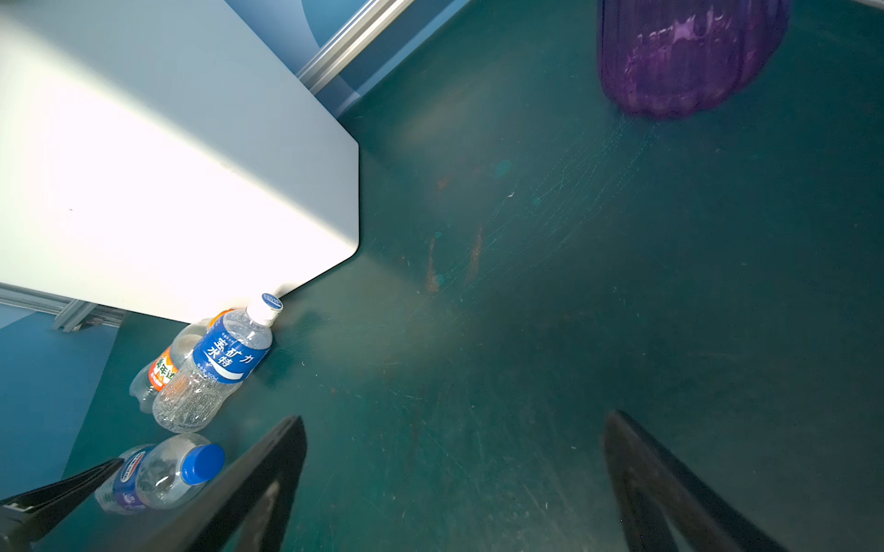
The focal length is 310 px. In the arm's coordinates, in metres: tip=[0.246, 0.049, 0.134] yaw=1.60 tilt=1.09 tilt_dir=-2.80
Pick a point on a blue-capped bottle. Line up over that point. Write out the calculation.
Blue-capped bottle: pixel (231, 349)
Spot straight below the gripper: (547, 442)
Gap right in the image ≈ -0.300 m
Gap up in the image ≈ 0.086 m
Image right, in the arm's axes = (cos(yaw), sin(yaw)) = (cos(1.60), sin(1.60)) = (-0.029, 1.000)
Image up, in the arm's axes = (-sin(yaw), cos(yaw)) = (-1.000, -0.029)
Move = gap right × image right + gap up × image up = -0.300 × (-0.029, 1.000) + 0.086 × (-1.000, -0.029) = (-0.077, -0.302) m
Goal = tip + move = (0.246, 0.049) + (-0.077, -0.302) = (0.169, -0.253) m
Distance to move = √((-0.077)² + (-0.302)²) = 0.312 m
Lined up already (within 0.02 m)? 0.312 ≥ 0.02, so no
